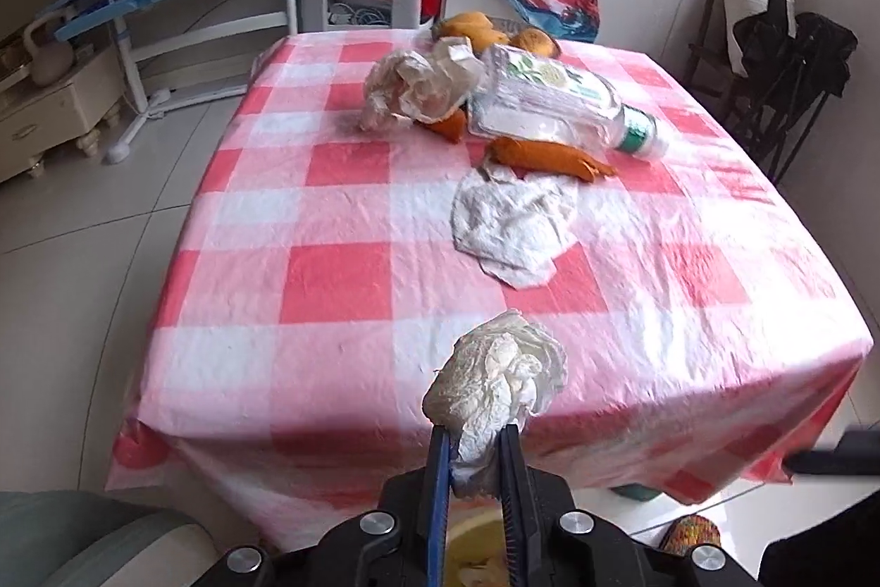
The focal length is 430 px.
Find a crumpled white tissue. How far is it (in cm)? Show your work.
Pixel: (497, 380)
Endpoints: (439, 370), (523, 426)
Apparent size = sqrt((523 - 439)^2 + (426 - 370)^2) = 101 px
True size ≈ 3.0 cm
Depth = focal length * true size / apparent size = 430 * 3.0 / 101 = 12.8 cm
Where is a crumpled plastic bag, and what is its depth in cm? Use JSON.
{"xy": [417, 82], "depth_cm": 26.8}
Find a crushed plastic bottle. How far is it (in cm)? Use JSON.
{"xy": [558, 101], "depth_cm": 25.9}
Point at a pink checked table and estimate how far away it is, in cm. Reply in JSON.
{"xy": [346, 280], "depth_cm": 21.6}
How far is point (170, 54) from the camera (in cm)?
103.9
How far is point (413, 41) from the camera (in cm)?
41.8
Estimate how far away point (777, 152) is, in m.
1.042
